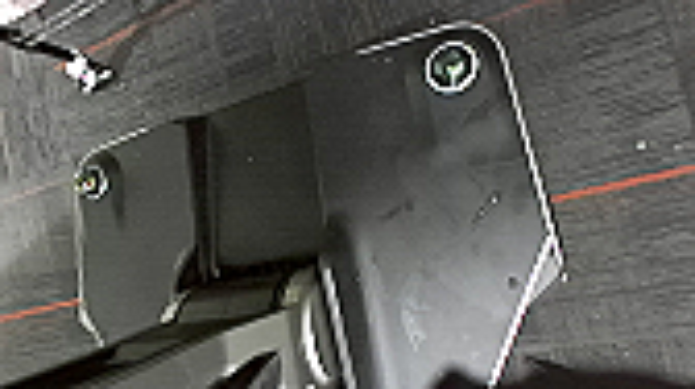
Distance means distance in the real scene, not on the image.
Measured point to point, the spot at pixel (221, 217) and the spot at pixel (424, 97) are 31.9 cm apart.
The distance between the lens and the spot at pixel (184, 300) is 42.8 cm.
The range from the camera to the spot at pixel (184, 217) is 50.2 cm.
